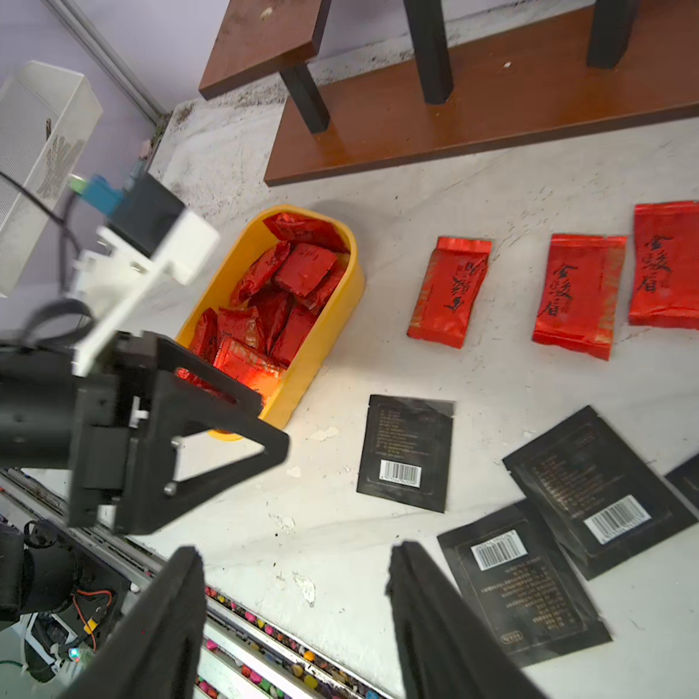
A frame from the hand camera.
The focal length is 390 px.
forward gripper travel left to the storage box at (325, 339): 298 millimeters
the storage box at (325, 339) lateral offset from jaws: Right: 30 millimeters
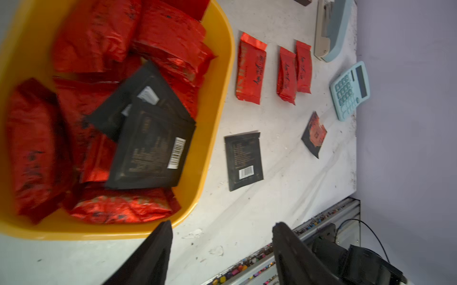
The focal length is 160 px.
forward gripper travel left to the shallow yellow plastic tray at (219, 93): 132 millimeters
the shallow yellow plastic tray at (219, 93) lateral offset from jaws: Left: 7 millimeters
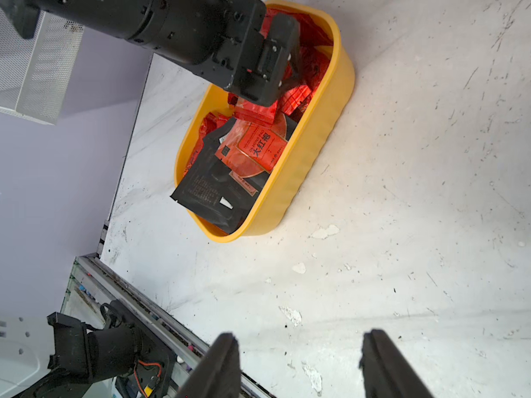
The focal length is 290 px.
forward gripper travel left to the yellow storage box at (314, 130): 219 millimeters
the yellow storage box at (314, 130) lateral offset from jaws: Right: 14 millimeters
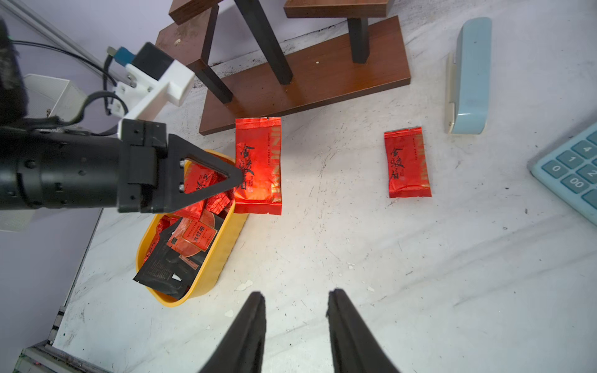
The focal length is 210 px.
forward gripper travel left to the box at (211, 276): 184 millimeters
the box at (211, 276) lateral offset from jaws: Left: 141 millimeters
